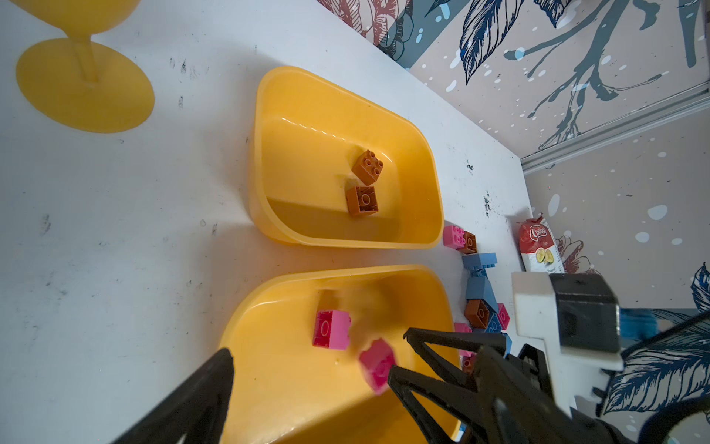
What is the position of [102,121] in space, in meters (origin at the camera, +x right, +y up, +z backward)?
(-0.194, 0.069, -0.192)

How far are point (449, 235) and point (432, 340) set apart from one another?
23.8cm

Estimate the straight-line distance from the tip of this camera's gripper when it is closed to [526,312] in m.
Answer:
0.109

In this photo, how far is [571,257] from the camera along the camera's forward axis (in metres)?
0.700

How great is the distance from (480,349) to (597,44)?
686 millimetres

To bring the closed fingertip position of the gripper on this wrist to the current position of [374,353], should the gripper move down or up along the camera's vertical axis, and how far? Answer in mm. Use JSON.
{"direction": "down", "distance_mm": 73}

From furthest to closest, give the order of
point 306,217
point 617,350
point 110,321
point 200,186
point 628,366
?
point 628,366 → point 306,217 → point 200,186 → point 110,321 → point 617,350

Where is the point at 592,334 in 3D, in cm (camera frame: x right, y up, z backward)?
(12.3, -5.6, -12.8)

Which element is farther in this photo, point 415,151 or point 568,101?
point 568,101

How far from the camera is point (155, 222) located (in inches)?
7.78

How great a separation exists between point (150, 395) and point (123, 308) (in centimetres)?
5.9

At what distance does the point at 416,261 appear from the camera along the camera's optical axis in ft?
1.236

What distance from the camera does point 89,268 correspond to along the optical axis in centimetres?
17.0

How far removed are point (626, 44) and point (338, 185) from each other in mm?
638

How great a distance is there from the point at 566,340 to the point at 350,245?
0.153 m

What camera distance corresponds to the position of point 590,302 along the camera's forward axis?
12.6 cm

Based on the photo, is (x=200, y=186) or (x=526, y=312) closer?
(x=526, y=312)

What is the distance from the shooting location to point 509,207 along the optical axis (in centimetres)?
65.0

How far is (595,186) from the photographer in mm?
688

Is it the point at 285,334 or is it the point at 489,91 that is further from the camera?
the point at 489,91

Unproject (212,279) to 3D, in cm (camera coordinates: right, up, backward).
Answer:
(-12.0, -5.0, -21.1)

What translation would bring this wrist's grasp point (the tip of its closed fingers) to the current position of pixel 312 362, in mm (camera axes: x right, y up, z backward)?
(-39, -81, -146)

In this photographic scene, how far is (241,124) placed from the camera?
0.261 meters

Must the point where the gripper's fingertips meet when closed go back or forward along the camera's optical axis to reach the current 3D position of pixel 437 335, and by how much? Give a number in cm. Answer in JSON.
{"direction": "forward", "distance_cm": 12.4}

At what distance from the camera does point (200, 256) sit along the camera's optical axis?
0.211m

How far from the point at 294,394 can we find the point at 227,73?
12.13 inches

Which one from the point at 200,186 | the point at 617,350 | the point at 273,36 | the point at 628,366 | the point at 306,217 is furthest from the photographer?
the point at 628,366
